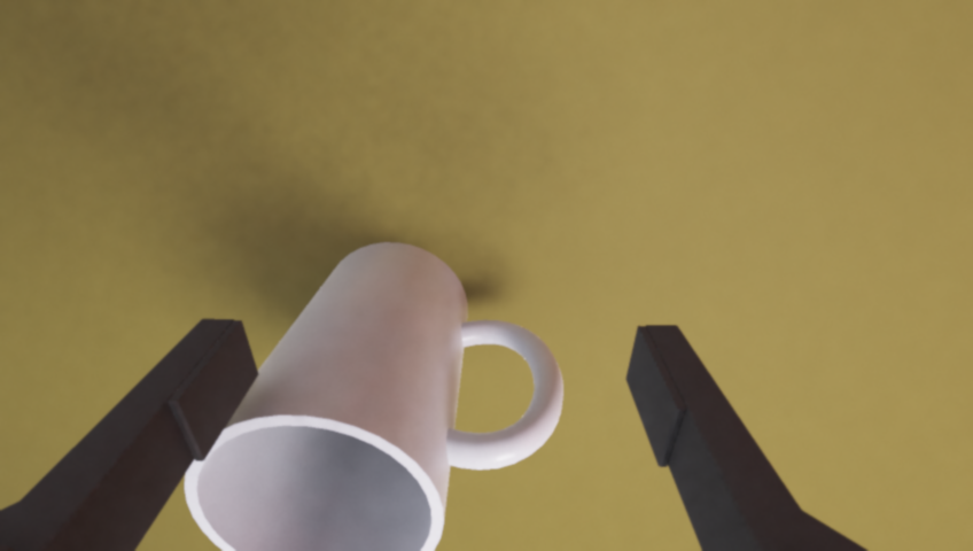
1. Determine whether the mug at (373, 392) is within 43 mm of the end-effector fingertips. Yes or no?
Yes.
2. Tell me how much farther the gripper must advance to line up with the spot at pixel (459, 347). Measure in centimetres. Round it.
~5 cm.
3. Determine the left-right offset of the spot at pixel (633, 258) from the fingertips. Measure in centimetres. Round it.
Right by 8 cm.
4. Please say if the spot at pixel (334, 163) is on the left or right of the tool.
Left.
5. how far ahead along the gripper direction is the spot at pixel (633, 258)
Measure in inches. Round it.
~4 in.
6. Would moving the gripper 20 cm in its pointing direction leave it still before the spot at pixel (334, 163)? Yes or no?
No.
